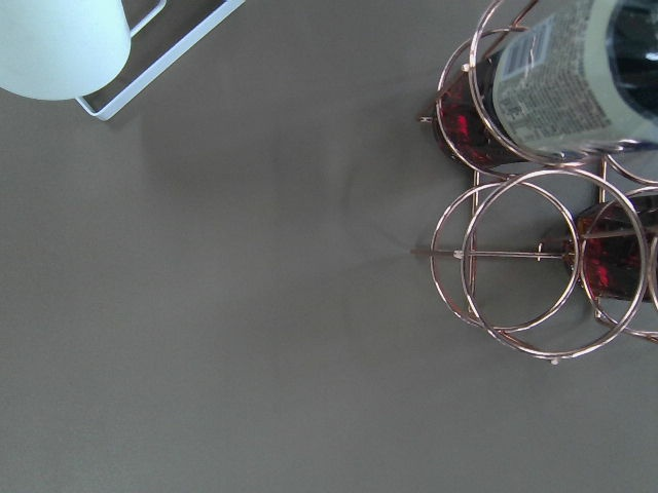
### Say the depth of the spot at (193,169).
roughly 12.9 inches

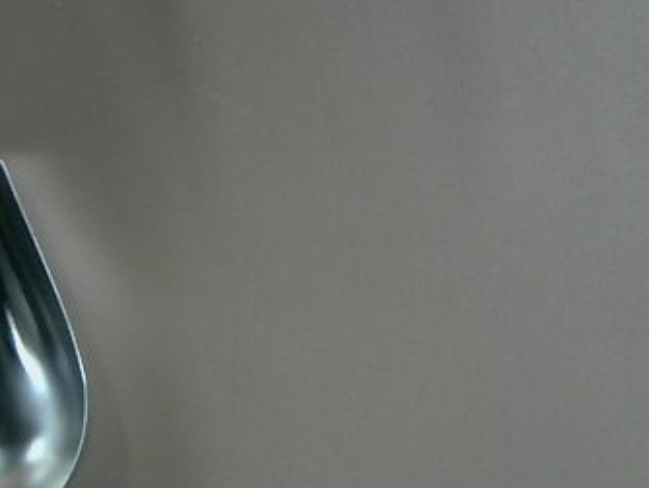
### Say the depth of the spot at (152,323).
roughly 13.9 inches

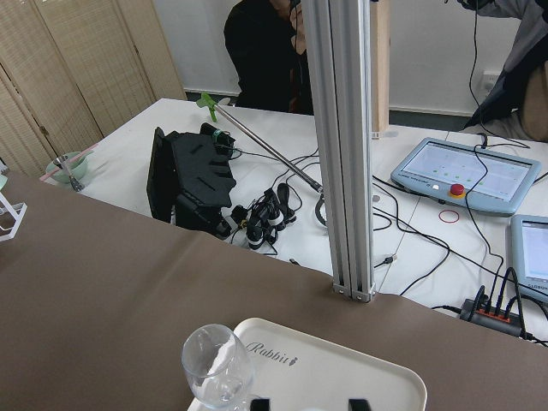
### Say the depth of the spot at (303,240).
roughly 37.3 inches

